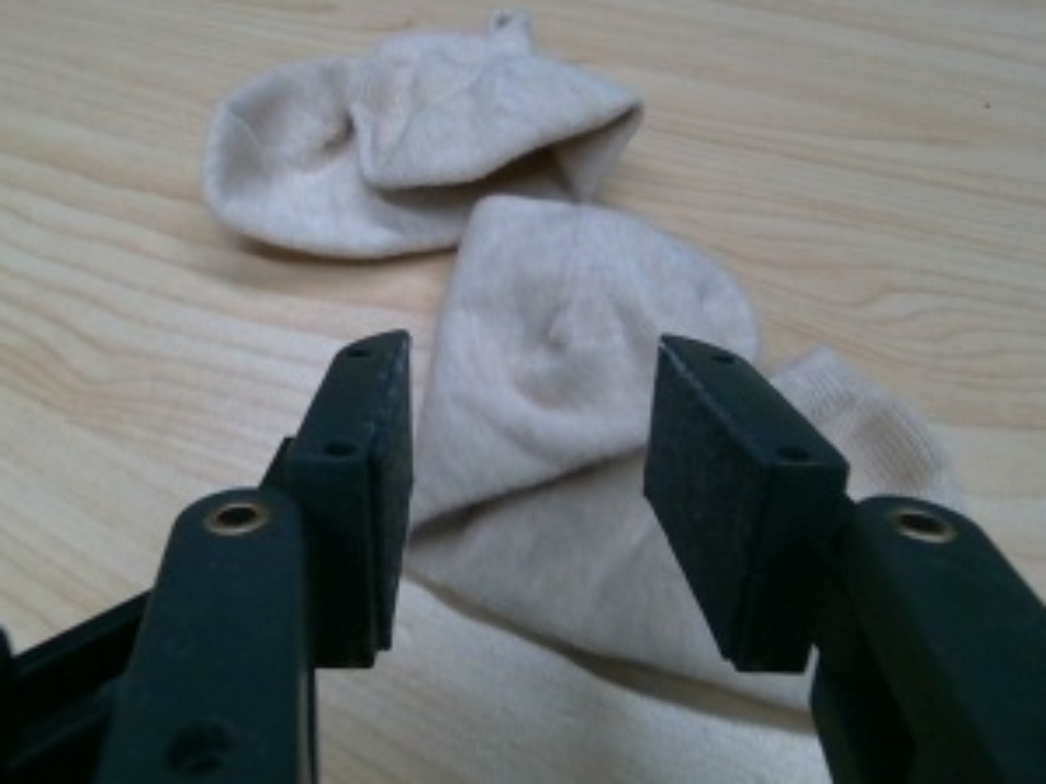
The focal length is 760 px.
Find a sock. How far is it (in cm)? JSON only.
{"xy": [362, 148], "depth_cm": 19.5}
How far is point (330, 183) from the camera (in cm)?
20.1
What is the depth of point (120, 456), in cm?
15.6
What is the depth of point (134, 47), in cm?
25.9
